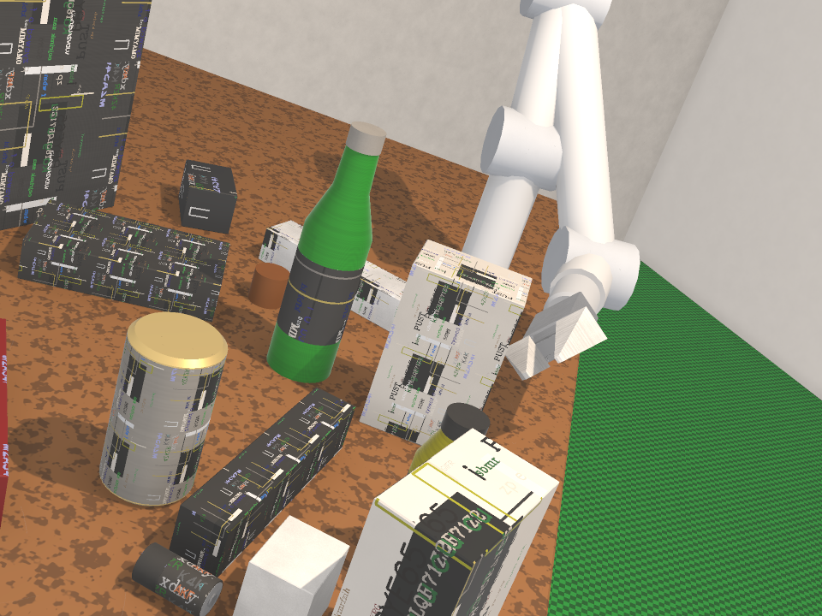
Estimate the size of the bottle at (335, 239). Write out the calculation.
Real size ≈ 23.5 cm
Edges: (292, 379), (371, 124)
Apparent size = √((371 - 292)² + (379 - 124)²) = 267 px
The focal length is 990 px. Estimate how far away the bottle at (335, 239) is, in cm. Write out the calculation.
Depth = focal length · real size / apparent size = 990 · 23.5 / 267 = 87.1 cm
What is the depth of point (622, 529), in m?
2.53
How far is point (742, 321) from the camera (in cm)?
394.6
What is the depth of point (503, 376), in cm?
100.6
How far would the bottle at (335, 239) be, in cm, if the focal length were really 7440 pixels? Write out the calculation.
Depth = focal length · real size / apparent size = 7440 · 23.5 / 267 = 654.8 cm
